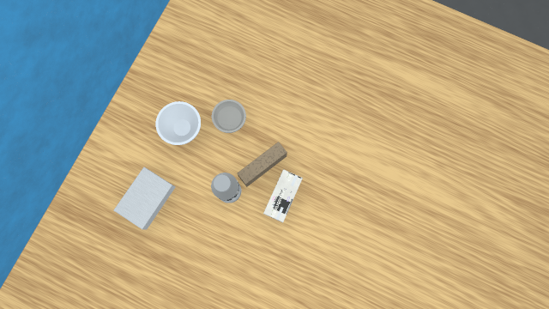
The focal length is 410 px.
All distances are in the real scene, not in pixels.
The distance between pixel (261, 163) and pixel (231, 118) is 132 millimeters.
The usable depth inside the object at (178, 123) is 36 millimeters.
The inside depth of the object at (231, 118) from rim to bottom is 14 millimeters.
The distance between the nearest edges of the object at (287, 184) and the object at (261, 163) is 19 millimeters.
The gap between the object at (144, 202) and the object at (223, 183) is 88 millimeters.
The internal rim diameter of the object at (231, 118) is 65 millimeters.
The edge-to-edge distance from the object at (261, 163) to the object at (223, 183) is 8 millimeters.
